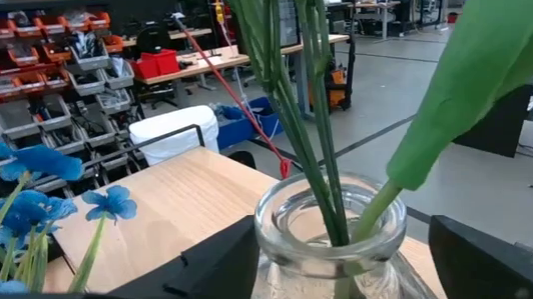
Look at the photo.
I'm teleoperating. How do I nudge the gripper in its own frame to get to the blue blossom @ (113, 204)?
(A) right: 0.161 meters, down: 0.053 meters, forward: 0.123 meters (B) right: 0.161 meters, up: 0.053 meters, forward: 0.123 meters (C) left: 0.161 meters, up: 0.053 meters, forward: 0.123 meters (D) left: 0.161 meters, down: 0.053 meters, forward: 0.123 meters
D
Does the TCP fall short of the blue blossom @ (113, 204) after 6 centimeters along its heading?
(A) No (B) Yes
B
